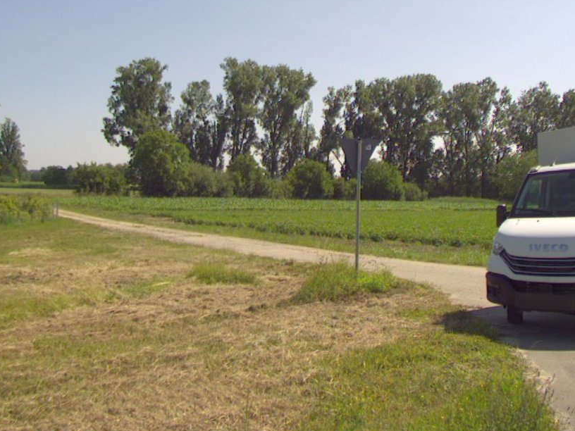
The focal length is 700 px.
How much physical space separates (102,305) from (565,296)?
21.9 ft

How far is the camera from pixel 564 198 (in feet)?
36.1

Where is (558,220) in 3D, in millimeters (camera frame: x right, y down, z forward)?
(3479, 56, 9357)

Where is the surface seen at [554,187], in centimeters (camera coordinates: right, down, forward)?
(408, -42, 1108)

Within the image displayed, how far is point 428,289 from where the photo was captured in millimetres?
12653

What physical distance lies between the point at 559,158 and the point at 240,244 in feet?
51.8

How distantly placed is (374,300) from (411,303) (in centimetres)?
59

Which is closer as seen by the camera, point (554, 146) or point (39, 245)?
point (554, 146)

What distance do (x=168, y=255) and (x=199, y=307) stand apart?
9381mm

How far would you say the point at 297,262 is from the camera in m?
18.1

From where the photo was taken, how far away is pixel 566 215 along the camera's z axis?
9.44m

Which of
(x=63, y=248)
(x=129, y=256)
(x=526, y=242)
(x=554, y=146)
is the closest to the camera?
(x=526, y=242)

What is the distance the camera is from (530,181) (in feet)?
33.8

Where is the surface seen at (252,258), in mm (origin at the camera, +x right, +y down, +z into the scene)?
(-1006, 1162, 19616)

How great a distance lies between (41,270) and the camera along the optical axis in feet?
54.1

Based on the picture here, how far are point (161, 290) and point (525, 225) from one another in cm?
642

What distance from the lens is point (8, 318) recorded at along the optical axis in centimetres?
964

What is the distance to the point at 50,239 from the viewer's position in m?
26.6

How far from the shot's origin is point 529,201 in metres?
10.5

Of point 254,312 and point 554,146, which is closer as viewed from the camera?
point 254,312

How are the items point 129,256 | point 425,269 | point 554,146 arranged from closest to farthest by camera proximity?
point 554,146 → point 425,269 → point 129,256

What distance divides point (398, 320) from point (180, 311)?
3221 millimetres

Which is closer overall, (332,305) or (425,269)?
(332,305)
